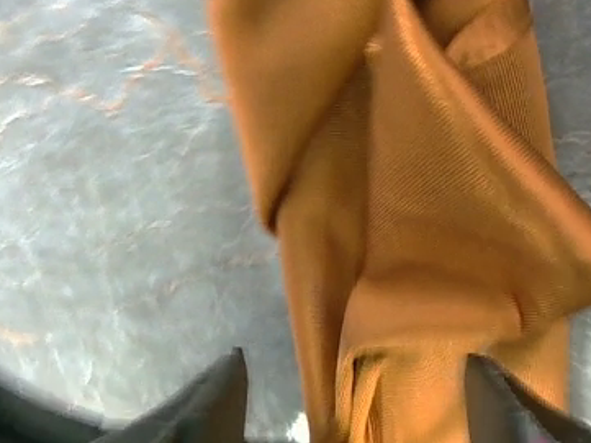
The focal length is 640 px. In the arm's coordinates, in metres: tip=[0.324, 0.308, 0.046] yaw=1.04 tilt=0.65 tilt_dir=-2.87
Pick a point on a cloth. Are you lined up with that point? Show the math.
Cloth: at (375, 38)
Where the gripper would land, going straight down: (370, 355)
Error right in the image ≈ -0.006 m
Error up in the image ≈ 0.072 m
Image right, in the arm's axes = (cos(yaw), sin(yaw)) = (cos(1.04), sin(1.04)) = (0.506, 0.862)
Image up, in the arm's axes = (-sin(yaw), cos(yaw)) = (-0.862, 0.506)
Move = error right * image right + error up * image up = -0.006 * (0.506, 0.862) + 0.072 * (-0.862, 0.506) = (-0.065, 0.031) m
Target = tip + move = (0.324, 0.308) + (-0.065, 0.031) = (0.259, 0.339) m
Length of the move = sqrt((-0.065)^2 + 0.031^2) = 0.072 m
Lined up (within 0.02 m)? 0.072 >= 0.02, so no
